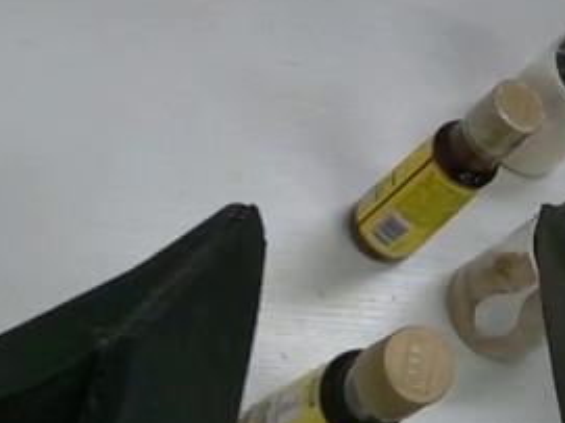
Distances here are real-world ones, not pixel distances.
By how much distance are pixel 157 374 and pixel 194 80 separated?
400 millimetres

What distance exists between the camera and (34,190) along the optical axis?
0.429m

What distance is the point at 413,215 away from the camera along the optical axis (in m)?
0.424

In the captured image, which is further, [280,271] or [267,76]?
[267,76]

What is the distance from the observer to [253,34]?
50.8cm

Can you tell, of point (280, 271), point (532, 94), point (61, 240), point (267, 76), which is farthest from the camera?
point (267, 76)

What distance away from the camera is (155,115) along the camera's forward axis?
0.466m

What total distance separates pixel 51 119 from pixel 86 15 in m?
0.070

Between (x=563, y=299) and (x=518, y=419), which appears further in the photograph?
(x=518, y=419)

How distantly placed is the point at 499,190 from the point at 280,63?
0.164 metres

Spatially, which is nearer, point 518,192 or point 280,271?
point 280,271

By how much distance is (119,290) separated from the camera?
0.107 meters

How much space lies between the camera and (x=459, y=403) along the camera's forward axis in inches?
17.93

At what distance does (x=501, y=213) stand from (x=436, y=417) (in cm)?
14.1

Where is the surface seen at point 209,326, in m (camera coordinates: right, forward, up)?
(-0.009, 0.114, -0.015)

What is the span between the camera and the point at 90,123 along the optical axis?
451 mm

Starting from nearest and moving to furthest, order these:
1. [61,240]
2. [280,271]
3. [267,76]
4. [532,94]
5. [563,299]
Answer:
[563,299], [532,94], [61,240], [280,271], [267,76]

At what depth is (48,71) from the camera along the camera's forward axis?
455 millimetres

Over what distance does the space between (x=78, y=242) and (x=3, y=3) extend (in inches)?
5.58

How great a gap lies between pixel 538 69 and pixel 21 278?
30.4 cm

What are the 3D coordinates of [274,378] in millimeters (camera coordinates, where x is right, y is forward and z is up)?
(-3, 431, -84)

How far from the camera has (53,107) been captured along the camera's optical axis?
44.8 centimetres

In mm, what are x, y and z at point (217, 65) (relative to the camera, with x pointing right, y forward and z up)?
(-37, 491, 87)
